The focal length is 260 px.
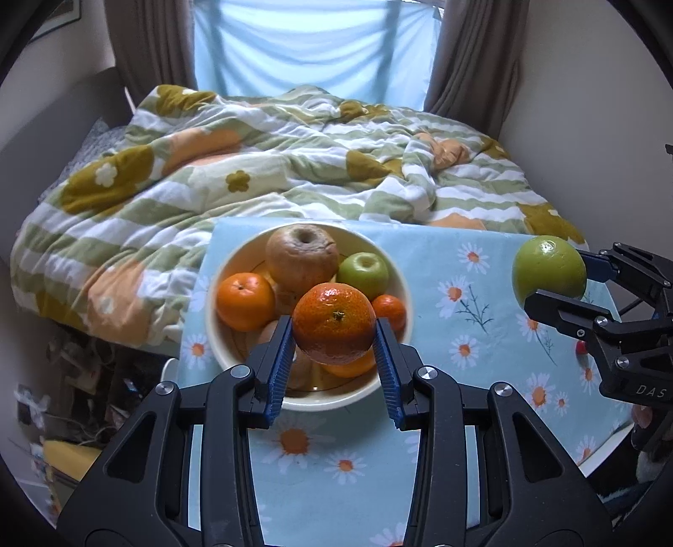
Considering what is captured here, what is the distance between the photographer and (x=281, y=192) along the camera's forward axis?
64.9cm

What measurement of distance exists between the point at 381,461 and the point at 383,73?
155.0 cm

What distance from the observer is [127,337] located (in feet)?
1.392

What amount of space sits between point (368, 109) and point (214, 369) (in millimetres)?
1132

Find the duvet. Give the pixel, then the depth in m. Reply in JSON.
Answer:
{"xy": [252, 177], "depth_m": 0.626}

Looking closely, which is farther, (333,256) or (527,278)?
(333,256)

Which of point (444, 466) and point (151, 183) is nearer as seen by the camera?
point (444, 466)

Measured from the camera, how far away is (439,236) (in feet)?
1.132

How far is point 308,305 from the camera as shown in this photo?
10.3cm

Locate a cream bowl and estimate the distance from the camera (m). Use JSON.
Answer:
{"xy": [390, 269], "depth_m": 0.264}

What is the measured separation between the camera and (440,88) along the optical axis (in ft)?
3.559

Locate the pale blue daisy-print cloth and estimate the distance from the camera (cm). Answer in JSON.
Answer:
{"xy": [462, 294], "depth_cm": 28.9}

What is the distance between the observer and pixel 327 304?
0.332 feet

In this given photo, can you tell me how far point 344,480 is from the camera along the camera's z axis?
16.4cm

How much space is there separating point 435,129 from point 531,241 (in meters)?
1.057

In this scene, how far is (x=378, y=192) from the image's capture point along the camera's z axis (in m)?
0.559

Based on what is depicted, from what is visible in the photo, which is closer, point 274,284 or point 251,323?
point 251,323

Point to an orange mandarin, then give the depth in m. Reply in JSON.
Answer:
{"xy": [334, 322], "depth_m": 0.098}

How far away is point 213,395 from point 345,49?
1486 mm

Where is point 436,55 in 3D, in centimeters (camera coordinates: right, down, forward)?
(51.9, -103.0, 94.9)

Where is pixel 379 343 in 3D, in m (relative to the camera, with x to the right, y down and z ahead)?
(0.018, 0.035, 0.100)
